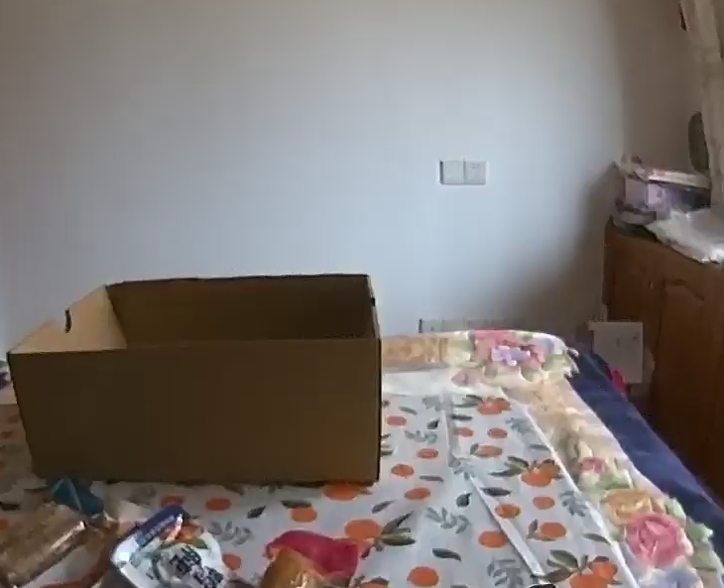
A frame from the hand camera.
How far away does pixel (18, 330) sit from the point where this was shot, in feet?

7.3 ft

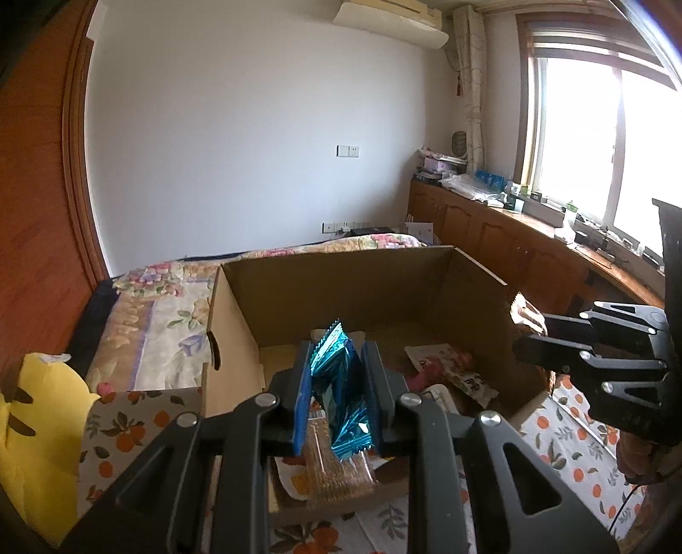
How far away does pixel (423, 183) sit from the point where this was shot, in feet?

6.2 ft

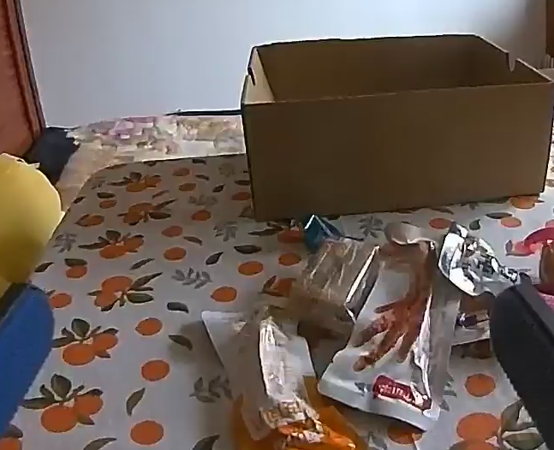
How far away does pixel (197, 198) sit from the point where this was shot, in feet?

1.8 ft

